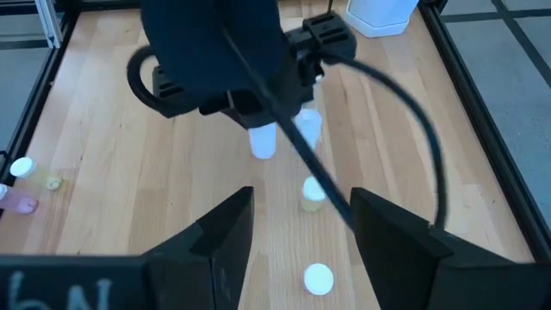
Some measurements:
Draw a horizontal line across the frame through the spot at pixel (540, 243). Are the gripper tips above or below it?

above

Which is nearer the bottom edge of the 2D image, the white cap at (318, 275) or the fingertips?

the white cap at (318, 275)

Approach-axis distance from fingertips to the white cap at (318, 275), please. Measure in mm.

100 mm

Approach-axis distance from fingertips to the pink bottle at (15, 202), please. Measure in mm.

223 mm

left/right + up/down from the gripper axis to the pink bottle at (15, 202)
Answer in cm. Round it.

left 36 cm / down 14 cm

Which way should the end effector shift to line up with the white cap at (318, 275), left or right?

right

